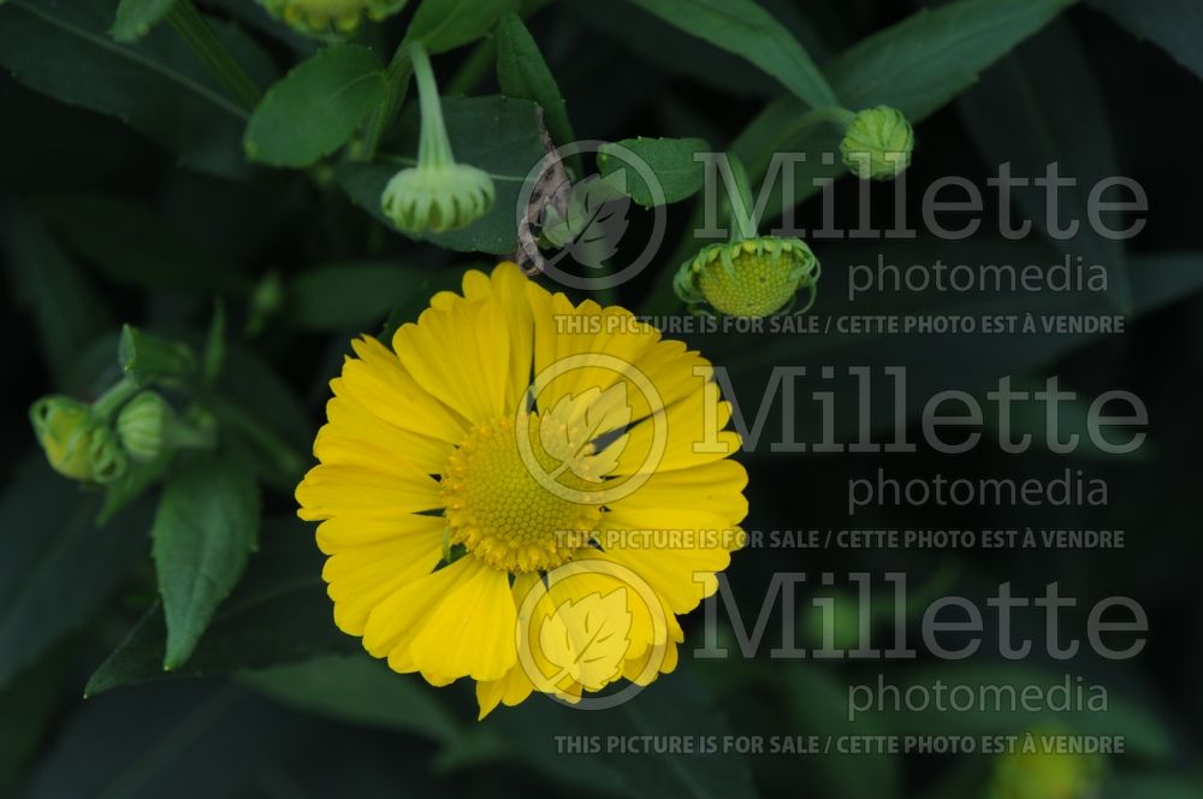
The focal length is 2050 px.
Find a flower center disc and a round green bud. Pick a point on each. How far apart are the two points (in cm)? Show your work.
Flower center disc: at (510, 503), depth ≈ 23.4 cm
Round green bud: at (748, 276), depth ≈ 21.6 cm
Offset across the image ≈ 3.6 cm
Depth offset = 23.4 − 21.6 = 1.8 cm
Straight-line distance = √(offset across the image² + depth offset²) = √(3.6² + 1.8²) = 4.0 cm
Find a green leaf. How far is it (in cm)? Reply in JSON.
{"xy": [243, 620], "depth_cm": 23.6}
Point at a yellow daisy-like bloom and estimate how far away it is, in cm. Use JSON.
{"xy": [523, 491], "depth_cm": 23.4}
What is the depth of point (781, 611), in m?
0.31
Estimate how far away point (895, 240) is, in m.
0.27
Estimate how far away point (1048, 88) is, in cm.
25.8
